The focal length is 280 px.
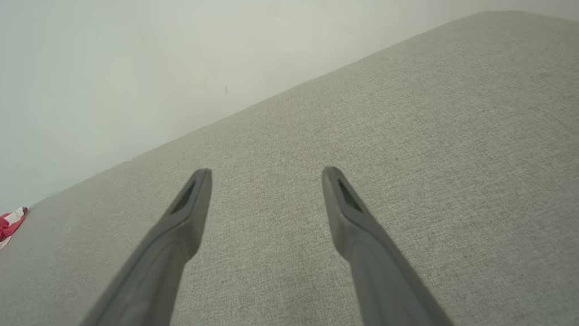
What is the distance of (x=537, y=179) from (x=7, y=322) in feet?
1.658

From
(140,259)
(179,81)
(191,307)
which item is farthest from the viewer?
(179,81)

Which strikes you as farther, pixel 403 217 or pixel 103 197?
pixel 103 197

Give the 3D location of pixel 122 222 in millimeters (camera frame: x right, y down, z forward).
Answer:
(-201, 71, 319)

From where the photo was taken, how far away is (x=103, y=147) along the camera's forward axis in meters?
0.674

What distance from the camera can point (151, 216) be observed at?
1.010ft

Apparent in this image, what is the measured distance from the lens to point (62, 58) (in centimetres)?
55.4

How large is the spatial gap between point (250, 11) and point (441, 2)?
0.388m

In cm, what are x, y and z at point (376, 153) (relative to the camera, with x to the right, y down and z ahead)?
(7.8, -0.9, 25.2)

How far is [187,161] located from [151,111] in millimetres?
339

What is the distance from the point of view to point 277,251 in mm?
215

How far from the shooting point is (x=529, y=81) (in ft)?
0.839

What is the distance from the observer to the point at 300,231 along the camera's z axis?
220mm

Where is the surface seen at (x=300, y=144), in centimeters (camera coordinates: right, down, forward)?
(1.2, -2.1, 30.5)

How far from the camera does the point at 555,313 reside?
0.136m

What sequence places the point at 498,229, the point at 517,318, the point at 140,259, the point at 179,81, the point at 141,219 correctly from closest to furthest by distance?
the point at 140,259 < the point at 517,318 < the point at 498,229 < the point at 141,219 < the point at 179,81

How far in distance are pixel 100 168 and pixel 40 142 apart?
0.150 meters

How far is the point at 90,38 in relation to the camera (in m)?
0.541

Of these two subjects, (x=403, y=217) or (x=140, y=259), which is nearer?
(x=140, y=259)

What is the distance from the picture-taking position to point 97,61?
565 millimetres

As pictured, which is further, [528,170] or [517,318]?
[528,170]

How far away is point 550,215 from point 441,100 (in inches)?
5.70

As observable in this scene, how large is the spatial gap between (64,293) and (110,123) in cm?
48.3
